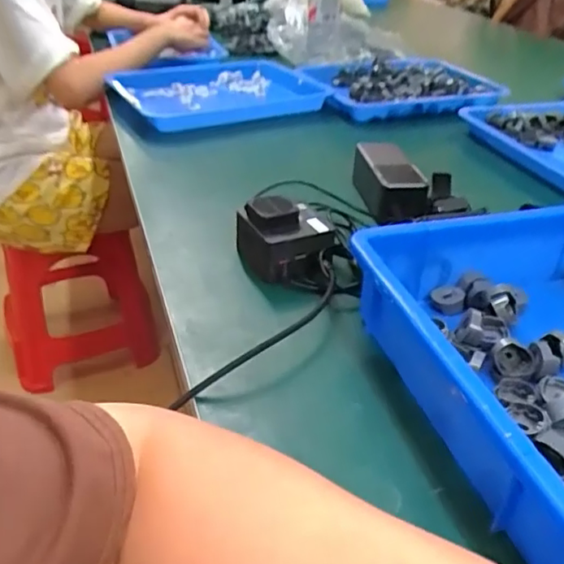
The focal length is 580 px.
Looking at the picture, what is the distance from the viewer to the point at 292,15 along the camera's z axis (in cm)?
122.5

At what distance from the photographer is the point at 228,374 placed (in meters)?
0.427

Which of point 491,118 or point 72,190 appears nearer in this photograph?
point 491,118

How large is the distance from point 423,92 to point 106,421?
0.906 meters

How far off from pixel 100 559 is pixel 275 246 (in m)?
0.319

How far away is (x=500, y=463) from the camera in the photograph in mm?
314

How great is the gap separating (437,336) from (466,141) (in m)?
0.657

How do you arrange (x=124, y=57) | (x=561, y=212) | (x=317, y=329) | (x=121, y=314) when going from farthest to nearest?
1. (x=121, y=314)
2. (x=124, y=57)
3. (x=561, y=212)
4. (x=317, y=329)

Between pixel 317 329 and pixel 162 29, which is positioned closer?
pixel 317 329

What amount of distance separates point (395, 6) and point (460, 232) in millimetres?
1573

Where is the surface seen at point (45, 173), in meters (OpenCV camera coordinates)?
(-0.453, -0.208, 1.106)

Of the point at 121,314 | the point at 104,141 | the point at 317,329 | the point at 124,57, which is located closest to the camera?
the point at 317,329

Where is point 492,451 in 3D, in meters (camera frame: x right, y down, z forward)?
(0.117, 0.094, 0.321)

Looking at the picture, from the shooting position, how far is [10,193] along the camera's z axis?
1107 millimetres

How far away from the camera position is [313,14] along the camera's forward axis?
1104 mm

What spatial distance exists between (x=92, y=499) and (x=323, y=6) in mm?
1027

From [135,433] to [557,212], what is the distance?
42.8cm

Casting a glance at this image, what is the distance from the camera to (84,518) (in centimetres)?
24.7

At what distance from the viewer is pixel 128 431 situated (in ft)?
0.964

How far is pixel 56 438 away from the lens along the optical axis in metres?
0.262

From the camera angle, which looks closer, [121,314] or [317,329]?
[317,329]

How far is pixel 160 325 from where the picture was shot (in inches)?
62.07

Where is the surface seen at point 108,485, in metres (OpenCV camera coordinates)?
(-0.079, 0.093, 0.263)
